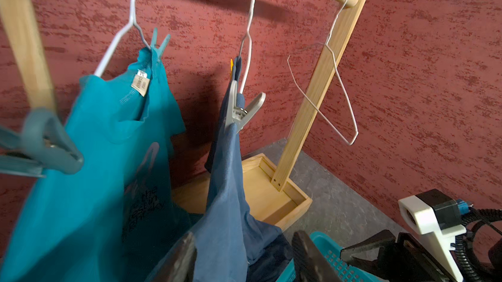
Q1. From the fingertips, how far forward (along the gripper axis) is the grey-blue clothespin at (46, 145)? Answer in a sentence.
A1. To be level with the grey-blue clothespin at (46, 145), the gripper must still advance 0.8 cm.

Q2. gripper has to go right for the grey-blue clothespin at (46, 145)? Reply YES or NO.
A2. NO

Q3. Per the end effector's camera, does it need to go up or down to point at the grey-blue clothespin at (46, 145)? Answer in a sentence.
A3. In the wrist camera frame, the gripper points at the grey-blue clothespin at (46, 145) by going up.

